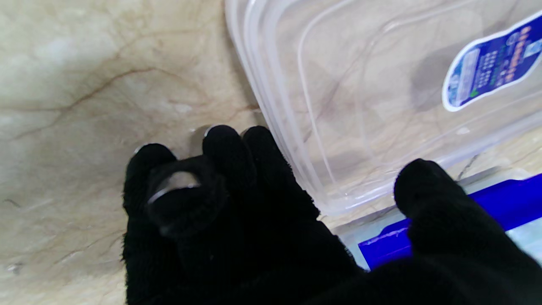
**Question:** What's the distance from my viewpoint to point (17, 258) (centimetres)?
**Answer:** About 12.8 centimetres.

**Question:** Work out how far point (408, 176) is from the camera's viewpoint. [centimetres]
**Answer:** About 10.2 centimetres.

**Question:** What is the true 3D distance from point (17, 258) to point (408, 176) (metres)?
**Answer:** About 0.212 metres.

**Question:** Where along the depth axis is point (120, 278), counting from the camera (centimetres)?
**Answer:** About 16.3 centimetres.

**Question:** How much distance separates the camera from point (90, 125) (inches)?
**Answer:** About 3.6 inches.

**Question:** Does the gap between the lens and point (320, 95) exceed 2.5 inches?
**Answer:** Yep.

